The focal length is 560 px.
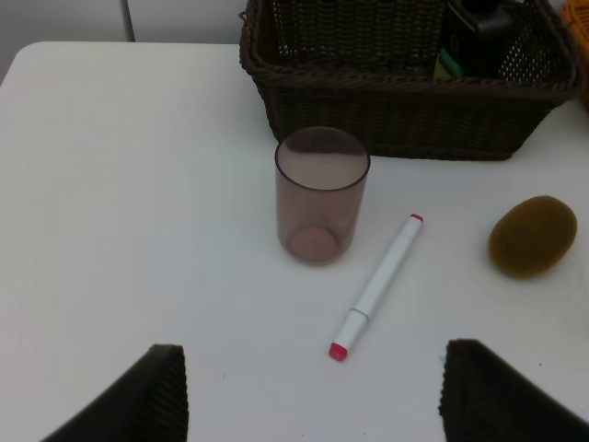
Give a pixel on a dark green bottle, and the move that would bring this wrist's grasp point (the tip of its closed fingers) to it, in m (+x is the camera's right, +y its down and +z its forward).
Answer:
(475, 37), offset (0.170, -0.215, 0.431)

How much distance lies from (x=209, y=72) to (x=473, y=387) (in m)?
0.604

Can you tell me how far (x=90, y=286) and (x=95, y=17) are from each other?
1.353ft

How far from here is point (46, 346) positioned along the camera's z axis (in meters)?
0.420

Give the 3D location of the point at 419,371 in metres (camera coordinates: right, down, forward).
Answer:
(0.090, 0.110, 0.420)

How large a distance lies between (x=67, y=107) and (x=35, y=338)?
0.914 ft

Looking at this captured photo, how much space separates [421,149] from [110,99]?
0.337 meters

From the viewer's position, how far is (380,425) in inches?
15.49

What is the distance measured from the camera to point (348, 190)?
39.6 cm

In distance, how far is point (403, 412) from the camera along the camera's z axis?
400 millimetres

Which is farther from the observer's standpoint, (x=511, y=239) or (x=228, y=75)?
(x=228, y=75)

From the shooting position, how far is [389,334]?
439 mm

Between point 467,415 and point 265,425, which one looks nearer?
point 467,415

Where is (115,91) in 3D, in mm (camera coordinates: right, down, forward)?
(-204, -147, 622)

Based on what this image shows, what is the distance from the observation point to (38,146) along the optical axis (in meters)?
0.557

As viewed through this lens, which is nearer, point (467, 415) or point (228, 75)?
point (467, 415)

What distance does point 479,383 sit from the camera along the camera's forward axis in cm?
10.0

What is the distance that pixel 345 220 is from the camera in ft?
1.420
